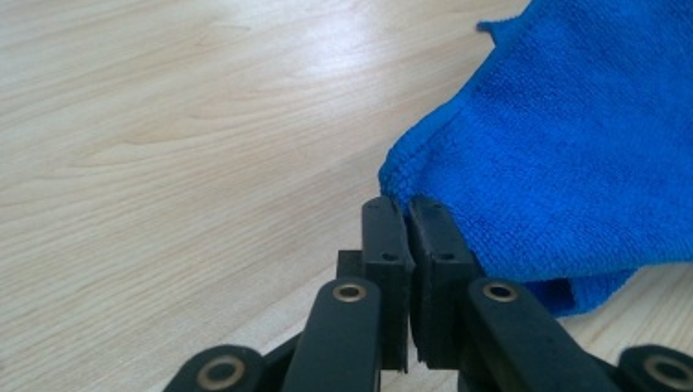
How far is the surface at (24,181) from where the picture was taken? Tell me briefly. -> Looks like 16.9 cm.
I want to know how far the surface at (475,361) is from the surface at (317,59). Answer in a sentence. -> My estimate is 18.6 cm.
At what distance from the camera does the surface at (471,120) appear? Tell me briefly. -> 14.0 cm or so.
Distance of the surface at (317,59) from the lens? Tell me briefly. -> Roughly 21.9 cm.
